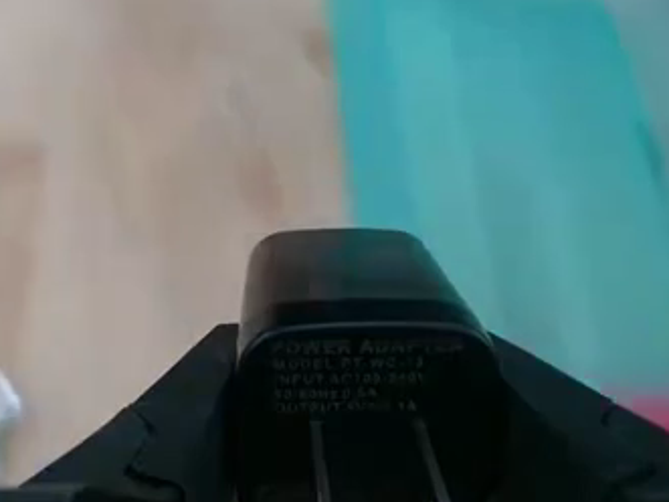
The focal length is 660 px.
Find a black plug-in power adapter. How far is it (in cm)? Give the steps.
Position in the image: (364, 438)
Endpoints: (231, 397), (502, 397)
Span in the image = 502 - 231 = 271 px
Real span ≈ 3.4 cm
Distance from the camera = focal length * real span / span in the image = 660 * 3.4 / 271 = 8.3 cm
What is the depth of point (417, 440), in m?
0.081
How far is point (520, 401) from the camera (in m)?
0.076
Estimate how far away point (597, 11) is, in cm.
36.3
